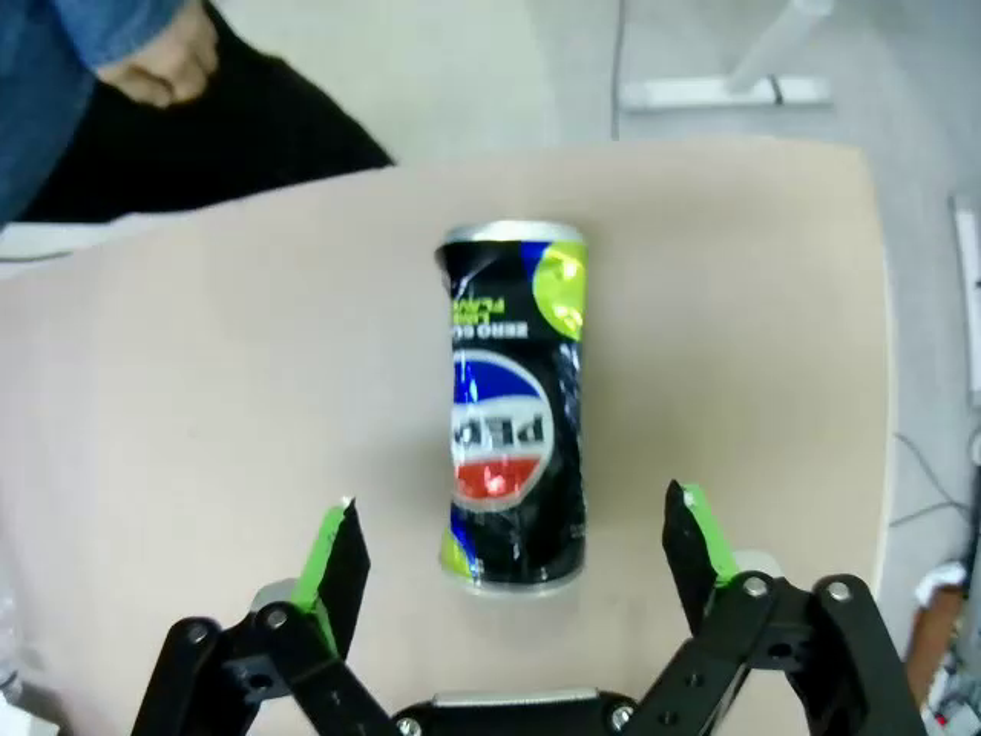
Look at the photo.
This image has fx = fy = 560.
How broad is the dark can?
About 3.8 cm.
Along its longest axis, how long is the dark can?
Looks like 10.9 cm.
